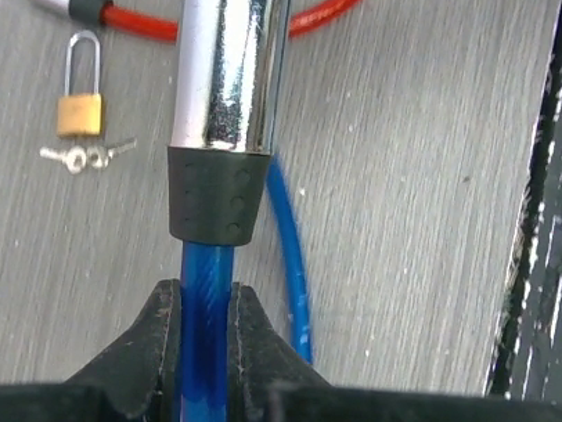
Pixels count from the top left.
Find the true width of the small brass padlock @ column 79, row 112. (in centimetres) 2.4
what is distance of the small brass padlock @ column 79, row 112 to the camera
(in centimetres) 34.7
